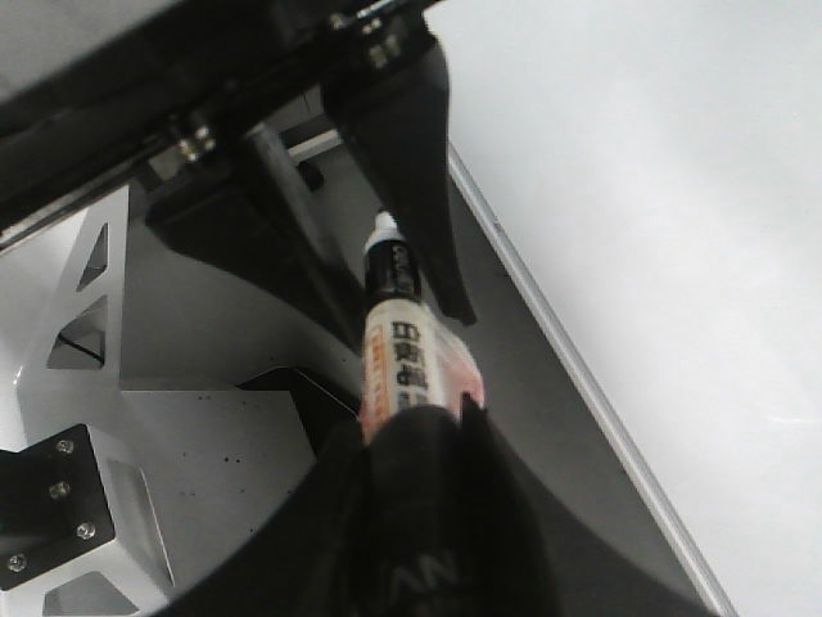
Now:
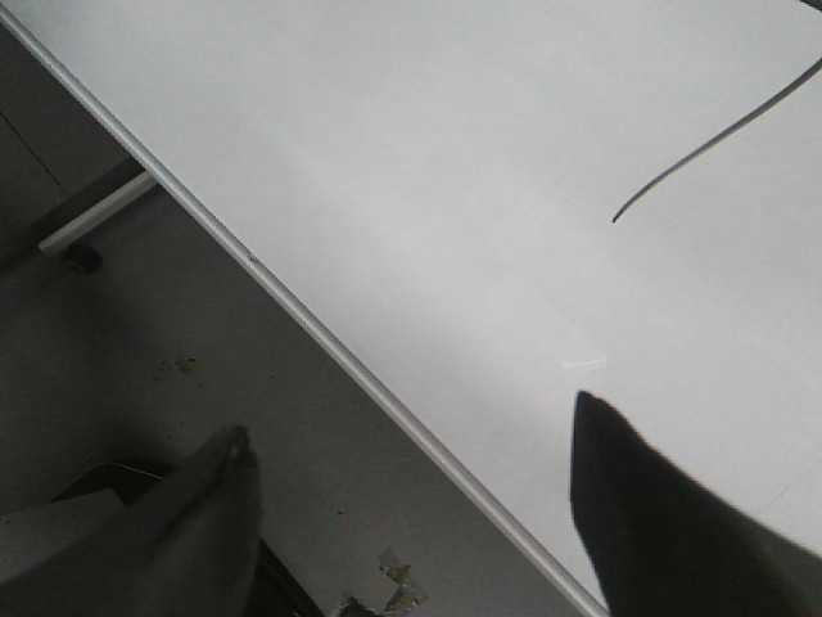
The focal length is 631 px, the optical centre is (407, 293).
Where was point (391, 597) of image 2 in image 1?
hidden
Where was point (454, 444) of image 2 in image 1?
[667, 478]
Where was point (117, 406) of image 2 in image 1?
[307, 319]
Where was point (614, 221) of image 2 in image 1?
out of view
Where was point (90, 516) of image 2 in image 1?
[270, 412]
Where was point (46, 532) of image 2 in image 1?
[236, 416]
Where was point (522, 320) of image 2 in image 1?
[809, 376]
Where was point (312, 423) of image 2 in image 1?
hidden
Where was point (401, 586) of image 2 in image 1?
hidden
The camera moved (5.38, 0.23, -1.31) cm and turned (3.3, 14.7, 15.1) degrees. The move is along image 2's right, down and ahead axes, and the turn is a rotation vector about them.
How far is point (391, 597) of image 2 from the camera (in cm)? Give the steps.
Match in image 1: hidden, so can't triangulate
Depth ≈ 102.1 cm
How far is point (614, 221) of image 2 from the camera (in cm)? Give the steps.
Match in image 1: out of view, so can't triangulate
Depth ≈ 32.1 cm
